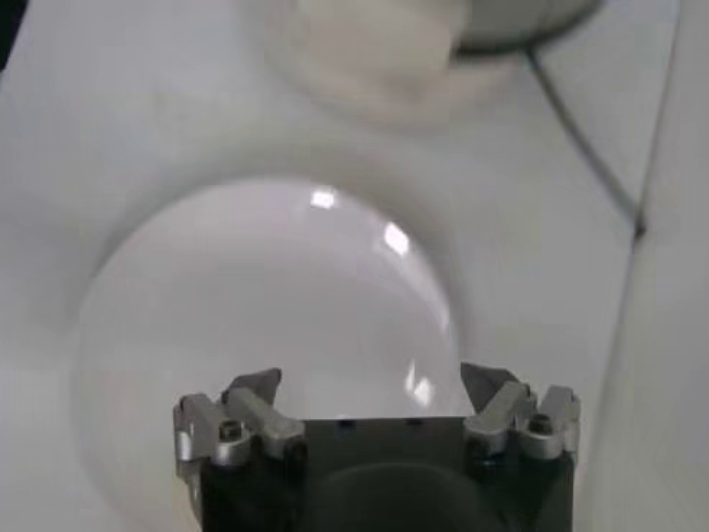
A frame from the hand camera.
<question>Which is farther out, point 572,184 or point 171,210?</question>
<answer>Point 572,184.</answer>
<question>What's the 3D distance point 75,59 to point 9,310 (cm)?</question>
<answer>20.9 centimeters.</answer>
<question>Compute the norm of the vector from point 153,156 to point 171,210. Use cm.</question>
<answer>6.0 centimeters.</answer>
<question>How far is point 653,479 from me, looking through this camera (cm)?</question>
<answer>41.5 centimeters.</answer>
<question>Is point 153,156 more than 50 centimeters from where the picture was taken? Reply YES or NO.</question>
<answer>NO.</answer>
<question>Where along the depth axis is point 9,310, counting from the camera (cm)?</question>
<answer>37.0 centimeters.</answer>
<question>Next, the distance between point 572,184 and point 7,146. Use cm.</question>
<answer>50.3 centimeters.</answer>
